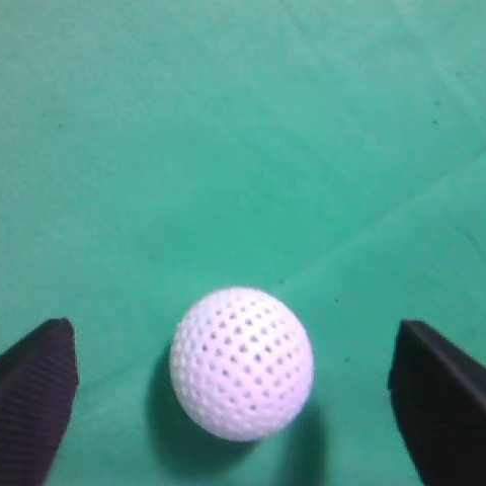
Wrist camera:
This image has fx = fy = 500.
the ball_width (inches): 1.5
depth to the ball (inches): 4.8
